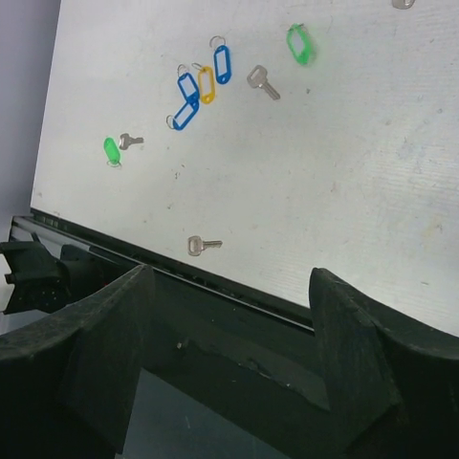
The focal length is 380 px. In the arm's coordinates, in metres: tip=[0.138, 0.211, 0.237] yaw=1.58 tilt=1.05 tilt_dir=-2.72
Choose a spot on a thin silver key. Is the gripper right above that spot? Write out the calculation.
Thin silver key: pixel (257, 76)
Where the gripper would land: (384, 260)
Gap right in the image ≈ -0.135 m
Gap up in the image ≈ 0.208 m
Image right, in the arm's axes = (cos(yaw), sin(yaw)) = (cos(1.58), sin(1.58)) = (-0.009, 1.000)
Image up, in the arm's axes = (-sin(yaw), cos(yaw)) = (-1.000, -0.009)
Move = gap right * image right + gap up * image up = -0.135 * (-0.009, 1.000) + 0.208 * (-1.000, -0.009) = (-0.207, -0.137) m
New position = tip + move = (0.138, 0.211) + (-0.207, -0.137) = (-0.069, 0.074) m
Distance to move = sqrt((-0.207)^2 + (-0.137)^2) = 0.248 m
Lined up (within 0.02 m)? 0.248 >= 0.02, so no
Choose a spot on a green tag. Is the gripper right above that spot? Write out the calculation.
Green tag: pixel (298, 40)
Where the gripper would land: (384, 260)
Gap right in the image ≈ -0.083 m
Gap up in the image ≈ 0.236 m
Image right, in the arm's axes = (cos(yaw), sin(yaw)) = (cos(1.58), sin(1.58)) = (-0.009, 1.000)
Image up, in the arm's axes = (-sin(yaw), cos(yaw)) = (-1.000, -0.009)
Move = gap right * image right + gap up * image up = -0.083 * (-0.009, 1.000) + 0.236 * (-1.000, -0.009) = (-0.235, -0.085) m
New position = tip + move = (0.138, 0.211) + (-0.235, -0.085) = (-0.097, 0.126) m
Distance to move = sqrt((-0.235)^2 + (-0.085)^2) = 0.250 m
Lined up (within 0.02 m)? 0.250 >= 0.02, so no
